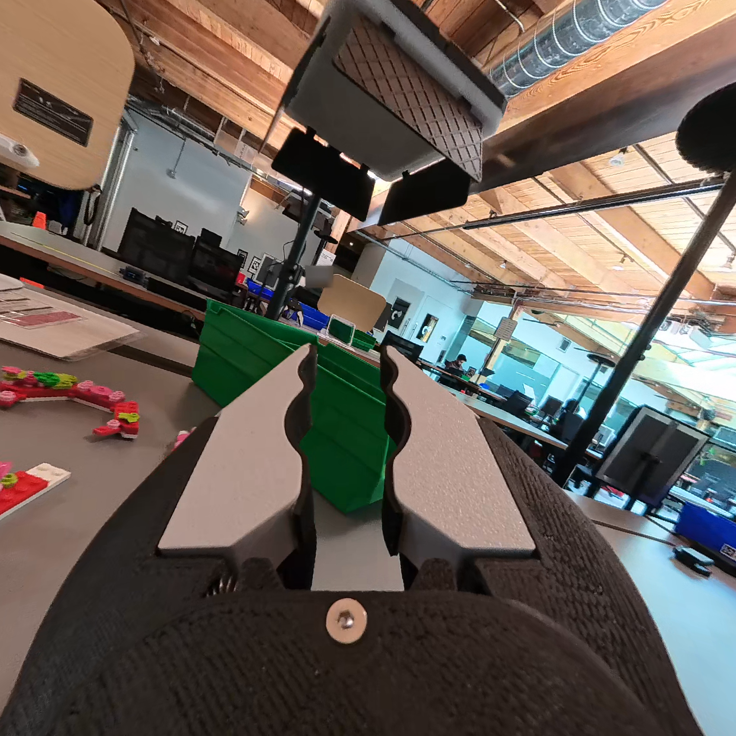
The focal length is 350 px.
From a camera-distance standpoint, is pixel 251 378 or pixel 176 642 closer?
pixel 176 642

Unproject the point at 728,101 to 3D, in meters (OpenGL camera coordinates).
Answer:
(0.973, 0.724, -1.031)

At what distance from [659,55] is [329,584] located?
117.42 inches

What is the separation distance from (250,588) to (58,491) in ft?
0.656

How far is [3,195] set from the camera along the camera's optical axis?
124.74 inches

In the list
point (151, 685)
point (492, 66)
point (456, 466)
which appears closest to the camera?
point (151, 685)

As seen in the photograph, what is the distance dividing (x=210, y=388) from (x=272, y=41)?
15.910 ft

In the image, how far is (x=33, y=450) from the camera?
19.9 centimetres

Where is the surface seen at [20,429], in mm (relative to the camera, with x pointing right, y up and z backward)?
(-225, -40, -211)

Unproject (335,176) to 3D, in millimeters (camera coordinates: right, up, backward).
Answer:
(-57, 319, -590)

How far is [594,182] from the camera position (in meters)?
3.990

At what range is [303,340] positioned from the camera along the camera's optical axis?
1.819 feet

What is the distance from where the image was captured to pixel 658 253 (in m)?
4.688

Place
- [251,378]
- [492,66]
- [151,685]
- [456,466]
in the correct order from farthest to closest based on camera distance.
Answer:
1. [492,66]
2. [251,378]
3. [456,466]
4. [151,685]

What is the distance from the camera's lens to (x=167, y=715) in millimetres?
39

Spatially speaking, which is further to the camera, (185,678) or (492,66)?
(492,66)

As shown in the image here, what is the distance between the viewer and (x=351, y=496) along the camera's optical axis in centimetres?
28.3

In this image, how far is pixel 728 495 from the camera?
483.4 cm

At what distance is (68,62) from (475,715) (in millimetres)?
680

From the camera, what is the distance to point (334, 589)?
0.683ft

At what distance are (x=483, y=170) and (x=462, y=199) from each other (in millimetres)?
3190

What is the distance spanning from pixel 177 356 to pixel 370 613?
1.699 feet
